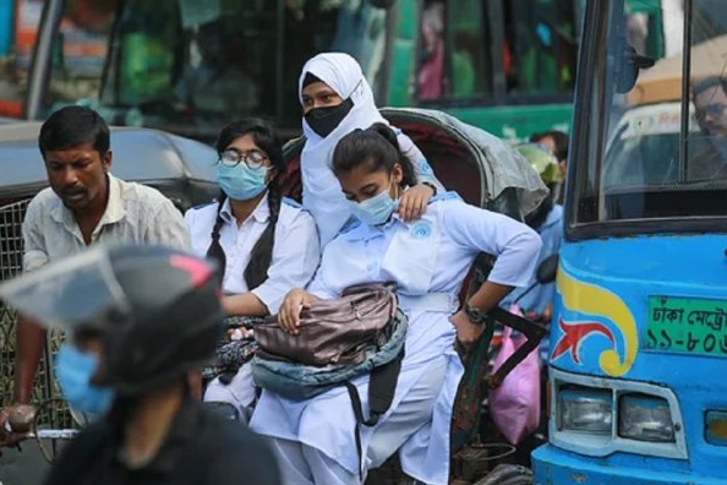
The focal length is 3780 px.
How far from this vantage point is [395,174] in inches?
500

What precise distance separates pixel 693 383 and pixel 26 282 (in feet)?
14.7

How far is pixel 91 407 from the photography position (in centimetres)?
649

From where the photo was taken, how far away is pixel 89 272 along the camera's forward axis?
6.21m

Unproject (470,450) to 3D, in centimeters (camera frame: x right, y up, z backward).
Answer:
(38, -73, -1334)

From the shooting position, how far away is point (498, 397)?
553 inches

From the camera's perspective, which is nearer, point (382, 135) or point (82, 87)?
point (382, 135)

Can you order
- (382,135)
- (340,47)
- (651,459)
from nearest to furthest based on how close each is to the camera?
1. (651,459)
2. (382,135)
3. (340,47)

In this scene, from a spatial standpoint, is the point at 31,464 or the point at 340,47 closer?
the point at 31,464

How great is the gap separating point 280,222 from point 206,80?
10.7 m

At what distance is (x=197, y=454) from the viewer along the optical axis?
6.32 metres

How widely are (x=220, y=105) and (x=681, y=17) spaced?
11385 millimetres

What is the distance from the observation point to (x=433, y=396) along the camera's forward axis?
1242 cm

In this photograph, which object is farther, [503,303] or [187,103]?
[187,103]

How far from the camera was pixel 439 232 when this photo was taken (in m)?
12.6

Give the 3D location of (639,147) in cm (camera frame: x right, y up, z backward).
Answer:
(87, 30, -1191)

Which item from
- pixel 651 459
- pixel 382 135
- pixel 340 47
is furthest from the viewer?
pixel 340 47

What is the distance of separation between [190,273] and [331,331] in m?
5.86

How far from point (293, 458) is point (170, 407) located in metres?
6.01

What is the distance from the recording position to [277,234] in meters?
12.9

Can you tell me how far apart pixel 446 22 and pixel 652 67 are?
486 inches

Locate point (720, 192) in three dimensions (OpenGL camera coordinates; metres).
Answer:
(1.05, 0.15, -11.11)

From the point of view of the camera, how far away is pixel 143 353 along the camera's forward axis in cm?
617
